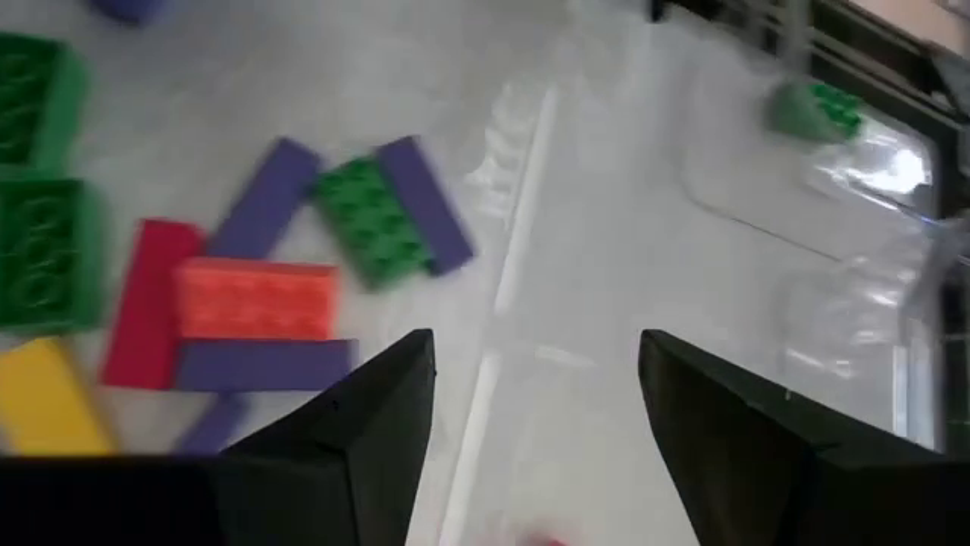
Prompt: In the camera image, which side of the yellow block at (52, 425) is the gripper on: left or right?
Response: Right.

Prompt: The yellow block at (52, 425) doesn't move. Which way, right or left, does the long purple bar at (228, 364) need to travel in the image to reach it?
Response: Left.

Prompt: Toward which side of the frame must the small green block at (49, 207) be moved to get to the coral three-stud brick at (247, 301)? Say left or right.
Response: Right.

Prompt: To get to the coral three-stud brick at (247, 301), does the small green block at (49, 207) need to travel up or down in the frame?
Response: Down.

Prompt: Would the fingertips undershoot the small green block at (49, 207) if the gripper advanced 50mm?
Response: Yes.

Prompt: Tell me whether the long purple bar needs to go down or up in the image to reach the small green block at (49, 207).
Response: Up.

